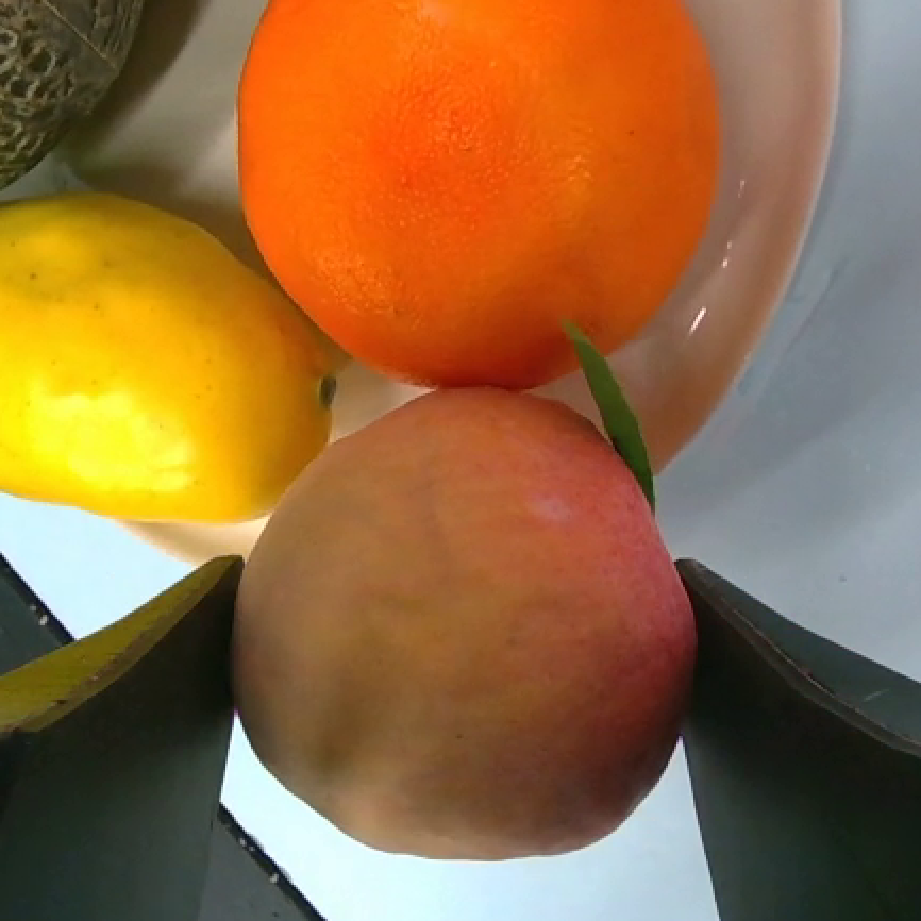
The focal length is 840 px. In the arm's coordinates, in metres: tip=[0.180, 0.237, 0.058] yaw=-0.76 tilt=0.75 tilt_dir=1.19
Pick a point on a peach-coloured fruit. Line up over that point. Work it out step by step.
Peach-coloured fruit: pixel (466, 647)
Spot straight below the gripper: (458, 576)
Gap right in the image ≈ 0.016 m
Gap up in the image ≈ 0.006 m, after correcting for the viewing angle (in raw pixels, the point is below the landing spot)
Image right, in the arm's axes = (cos(yaw), sin(yaw)) = (cos(-0.76), sin(-0.76)) = (0.725, -0.689)
Image up, in the arm's axes = (-sin(yaw), cos(yaw)) = (0.689, 0.725)
Move = gap right × image right + gap up × image up = 0.016 × (0.725, -0.689) + 0.006 × (0.689, 0.725) = (0.016, -0.007) m
New position = tip + move = (0.180, 0.237) + (0.016, -0.007) = (0.196, 0.230) m
Length of the move = √(0.016² + (-0.007)²) = 0.017 m
Lined up already (within 0.02 m)? 0.017 < 0.02, so yes
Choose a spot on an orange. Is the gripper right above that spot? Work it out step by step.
Orange: pixel (477, 158)
Spot straight below the gripper: (458, 576)
Gap right in the image ≈ 0.013 m
Gap up in the image ≈ 0.066 m
Image right, in the arm's axes = (cos(yaw), sin(yaw)) = (cos(-0.76), sin(-0.76)) = (0.725, -0.689)
Image up, in the arm's axes = (-sin(yaw), cos(yaw)) = (0.689, 0.725)
Move = gap right × image right + gap up × image up = 0.013 × (0.725, -0.689) + 0.066 × (0.689, 0.725) = (0.055, 0.039) m
New position = tip + move = (0.180, 0.237) + (0.055, 0.039) = (0.235, 0.276) m
Length of the move = √(0.055² + 0.039²) = 0.067 m
Lined up (within 0.02 m)? 0.067 ≥ 0.02, so no
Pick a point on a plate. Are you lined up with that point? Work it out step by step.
Plate: pixel (775, 222)
Spot straight below the gripper: (458, 576)
Gap right in the image ≈ 0.050 m
Gap up in the image ≈ 0.062 m
Image right, in the arm's axes = (cos(yaw), sin(yaw)) = (cos(-0.76), sin(-0.76)) = (0.725, -0.689)
Image up, in the arm's axes = (-sin(yaw), cos(yaw)) = (0.689, 0.725)
Move = gap right × image right + gap up × image up = 0.050 × (0.725, -0.689) + 0.062 × (0.689, 0.725) = (0.079, 0.010) m
New position = tip + move = (0.180, 0.237) + (0.079, 0.010) = (0.259, 0.247) m
Length of the move = √(0.079² + 0.010²) = 0.080 m
Lined up (within 0.02 m)? 0.080 ≥ 0.02, so no
